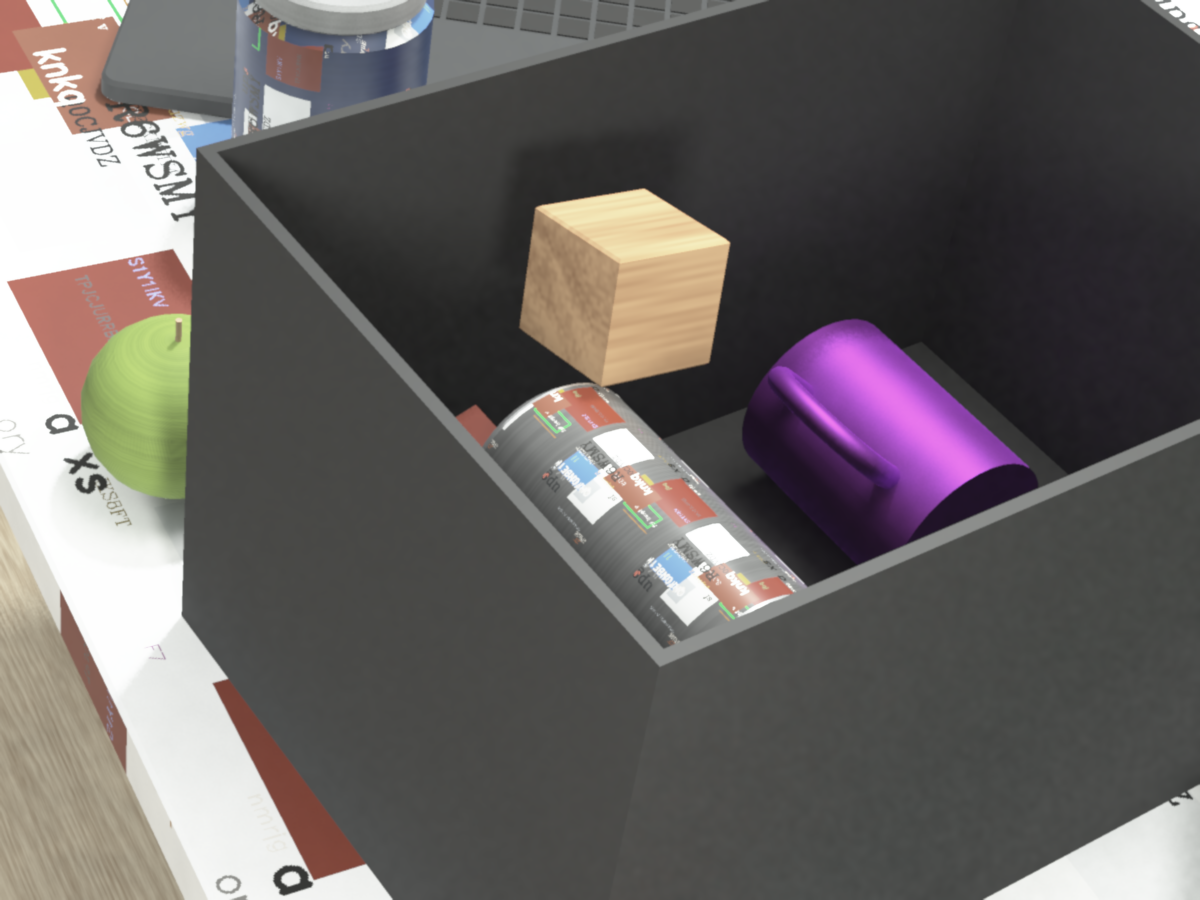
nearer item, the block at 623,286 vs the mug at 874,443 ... The block
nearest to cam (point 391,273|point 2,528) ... Point 391,273
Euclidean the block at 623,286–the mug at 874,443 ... 19.5 cm
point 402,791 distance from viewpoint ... 84.7 cm
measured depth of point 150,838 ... 195.3 cm
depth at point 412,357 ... 94.7 cm
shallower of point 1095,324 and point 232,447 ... Point 232,447
